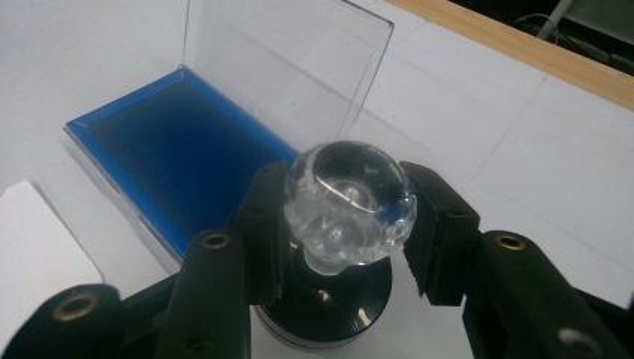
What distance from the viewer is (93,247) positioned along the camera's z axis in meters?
0.166

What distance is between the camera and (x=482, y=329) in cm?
6.5

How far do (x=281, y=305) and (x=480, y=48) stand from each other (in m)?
0.304

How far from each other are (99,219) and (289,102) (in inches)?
5.54

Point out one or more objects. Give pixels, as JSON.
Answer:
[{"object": "clear round knob", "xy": [338, 217]}]

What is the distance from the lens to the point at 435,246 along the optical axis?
7.6 cm

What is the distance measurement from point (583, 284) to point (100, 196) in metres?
0.268

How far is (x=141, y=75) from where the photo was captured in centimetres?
24.7

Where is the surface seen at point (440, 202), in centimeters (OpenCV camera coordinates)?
(3.0, 0.6, 7.8)

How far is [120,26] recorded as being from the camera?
0.932ft

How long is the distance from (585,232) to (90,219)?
0.281 meters

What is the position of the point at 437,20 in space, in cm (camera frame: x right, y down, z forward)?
(13.4, -17.6, 35.7)

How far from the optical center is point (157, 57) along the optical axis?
261 mm

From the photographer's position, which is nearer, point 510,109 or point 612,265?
point 612,265

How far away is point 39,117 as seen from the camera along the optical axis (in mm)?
216

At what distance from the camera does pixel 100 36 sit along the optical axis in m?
0.274

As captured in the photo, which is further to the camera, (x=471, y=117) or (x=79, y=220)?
(x=471, y=117)

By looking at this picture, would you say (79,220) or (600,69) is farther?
(600,69)
